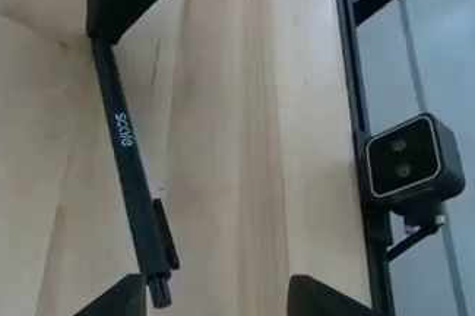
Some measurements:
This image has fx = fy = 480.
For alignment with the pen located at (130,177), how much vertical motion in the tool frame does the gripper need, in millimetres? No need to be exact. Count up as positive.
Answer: +9
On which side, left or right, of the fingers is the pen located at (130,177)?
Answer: left
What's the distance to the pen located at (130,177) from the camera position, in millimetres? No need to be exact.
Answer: 171
